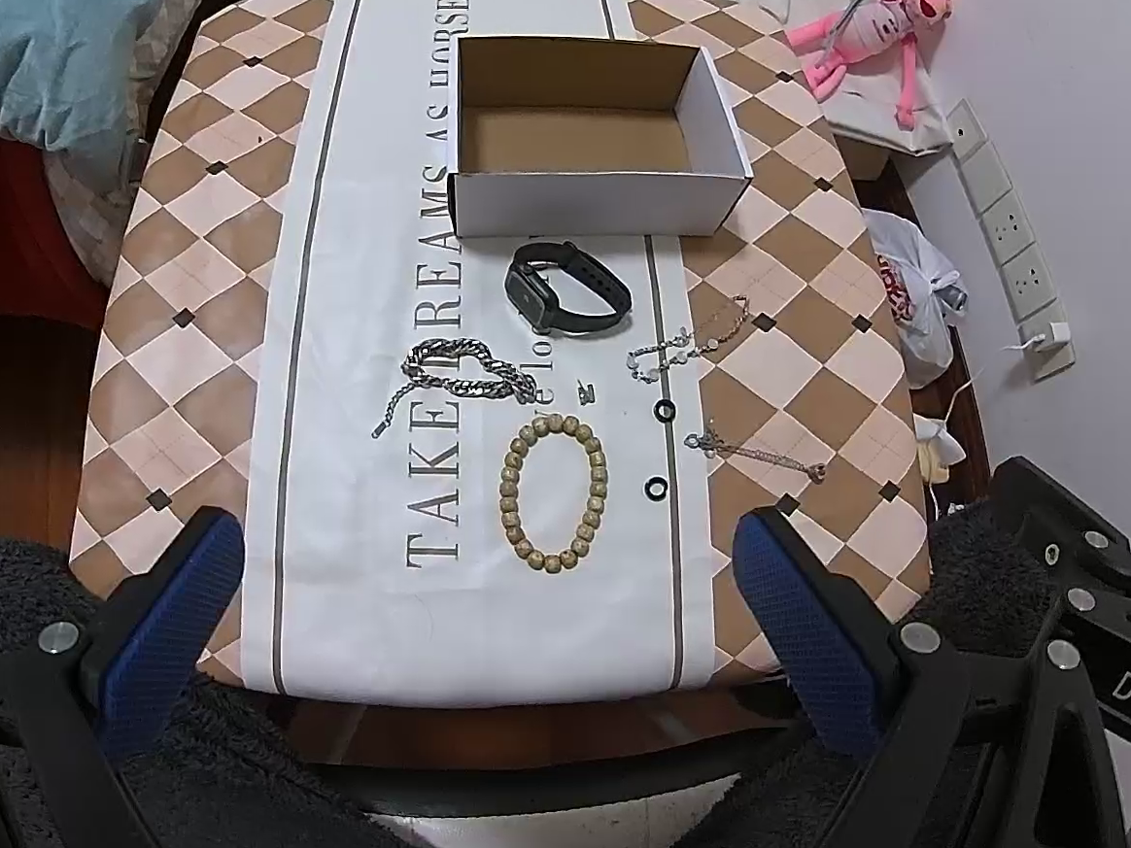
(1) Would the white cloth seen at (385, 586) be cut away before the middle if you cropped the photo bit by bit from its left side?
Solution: yes
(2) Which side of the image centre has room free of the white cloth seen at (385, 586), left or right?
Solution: right
